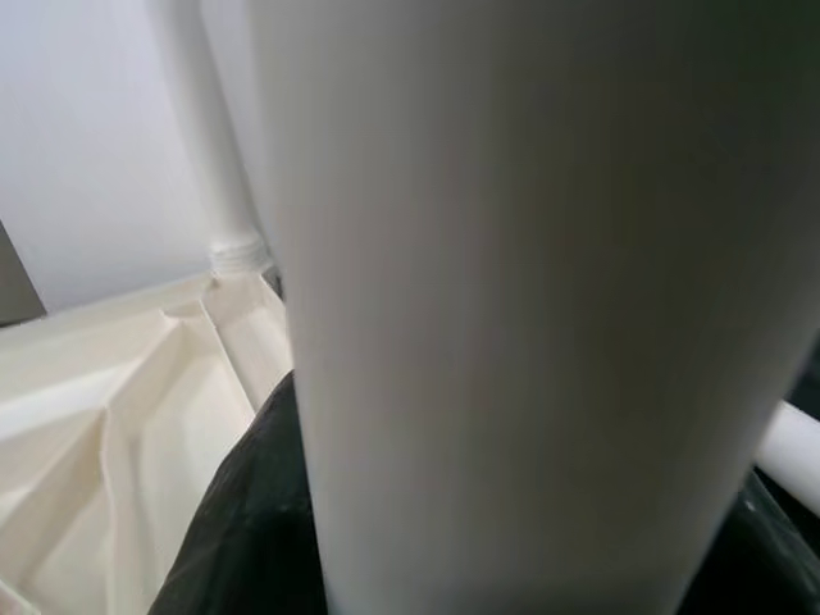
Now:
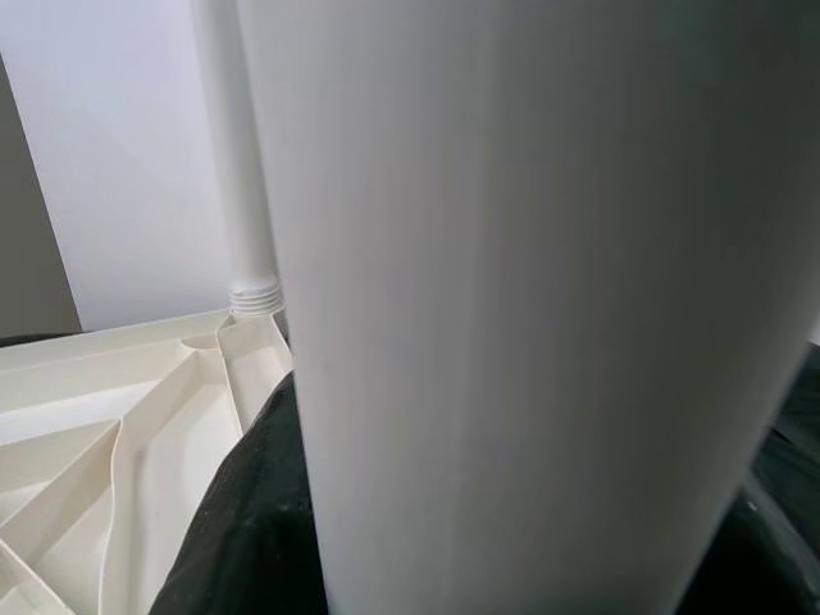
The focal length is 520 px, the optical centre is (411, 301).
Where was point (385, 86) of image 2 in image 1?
out of view
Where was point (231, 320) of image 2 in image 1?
[214, 284]
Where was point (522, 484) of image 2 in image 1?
out of view
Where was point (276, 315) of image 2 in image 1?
[265, 274]
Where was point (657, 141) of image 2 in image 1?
out of view
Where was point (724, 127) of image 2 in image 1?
out of view
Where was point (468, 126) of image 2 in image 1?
out of view
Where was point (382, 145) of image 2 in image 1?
out of view
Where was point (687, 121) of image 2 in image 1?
out of view
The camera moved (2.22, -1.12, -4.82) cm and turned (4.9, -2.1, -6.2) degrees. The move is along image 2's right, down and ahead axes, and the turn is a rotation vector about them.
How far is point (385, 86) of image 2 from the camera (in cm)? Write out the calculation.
Match in image 1: out of view, so can't triangulate
Depth by eye: about 4.2 cm
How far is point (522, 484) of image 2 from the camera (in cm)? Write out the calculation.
Match in image 1: out of view, so can't triangulate
Depth by eye: about 5.2 cm
